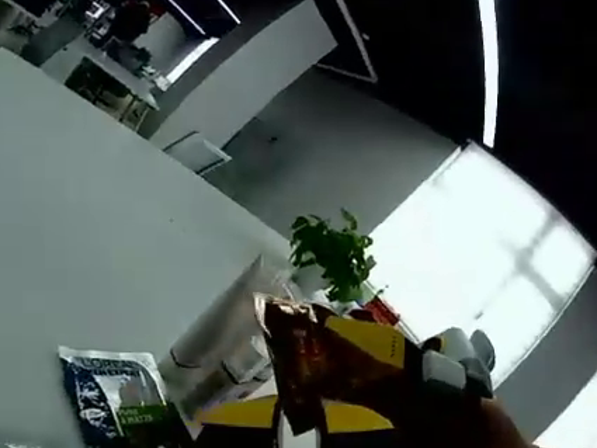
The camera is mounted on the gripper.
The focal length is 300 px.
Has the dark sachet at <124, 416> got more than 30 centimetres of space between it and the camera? No
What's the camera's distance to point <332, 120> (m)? Roughly 3.403 metres from the viewpoint.
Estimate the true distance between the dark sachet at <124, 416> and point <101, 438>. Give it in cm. Just about 3.7 centimetres.
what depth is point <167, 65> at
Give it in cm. Depth: 465.6 centimetres.
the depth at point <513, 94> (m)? Its depth is about 1.846 metres.
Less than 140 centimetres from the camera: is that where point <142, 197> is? Yes
